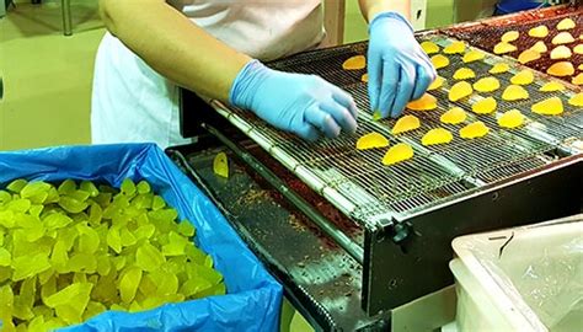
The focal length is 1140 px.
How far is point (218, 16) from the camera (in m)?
1.706
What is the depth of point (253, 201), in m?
1.550
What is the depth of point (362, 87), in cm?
163.0
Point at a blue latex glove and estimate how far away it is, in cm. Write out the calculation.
Pixel: (294, 101)
Opposite edges: (234, 83), (356, 121)
Size in the image = sqrt((356 - 234)^2 + (121 - 83)^2) = 128 px
Real size: about 16.4 cm
Distance from the camera = focal length * real size / size in the image = 1140 * 16.4 / 128 = 146.1 cm
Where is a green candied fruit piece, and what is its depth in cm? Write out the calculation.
Pixel: (71, 296)
Opposite edges: (44, 303), (92, 288)
Size in the image = sqrt((92 - 44)^2 + (303 - 288)^2) = 50 px
Real size: about 5.9 cm
Distance from the camera = focal length * real size / size in the image = 1140 * 5.9 / 50 = 134.5 cm
